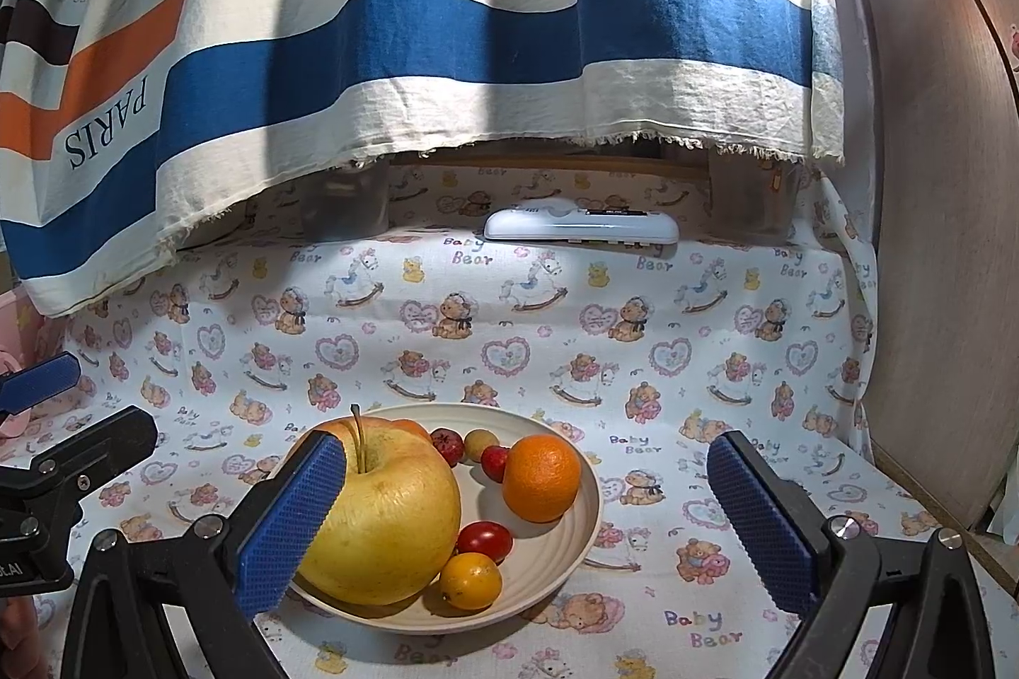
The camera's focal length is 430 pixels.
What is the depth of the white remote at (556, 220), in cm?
30.8
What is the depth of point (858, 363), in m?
0.31
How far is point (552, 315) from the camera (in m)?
0.32
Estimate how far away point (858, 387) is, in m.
0.30
